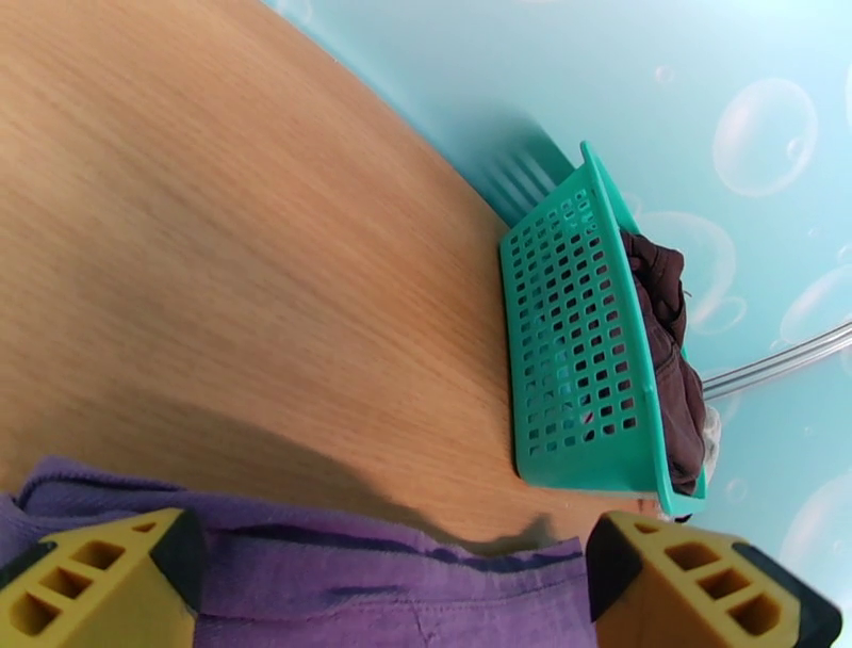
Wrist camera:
| the purple fabric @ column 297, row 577 offset from fingertips | 33 mm to the left, 34 mm down, 10 mm forward. |
| the green basket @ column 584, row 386 distance from fingertips | 187 mm. |
| the dark garment @ column 655, row 266 horizontal offset from tool tip | 218 mm to the right. |
| TCP advance needed to reach the dark garment @ column 655, row 266 | 263 mm. |
